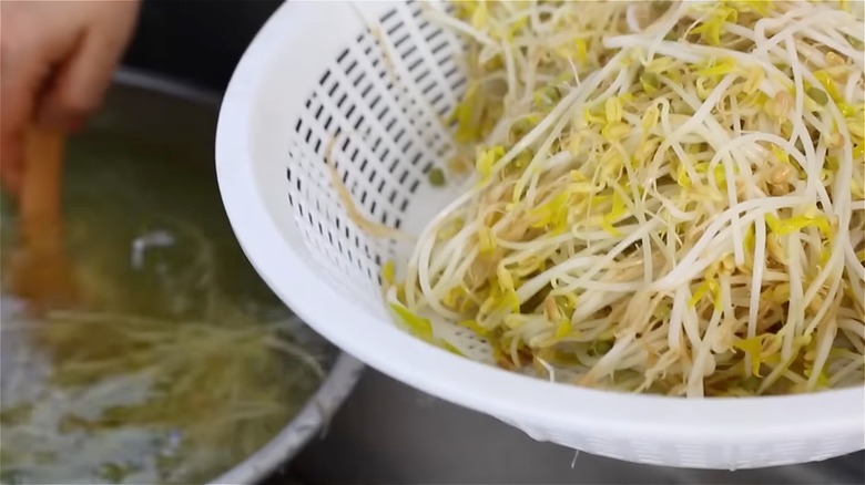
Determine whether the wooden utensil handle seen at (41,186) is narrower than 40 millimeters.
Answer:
Yes
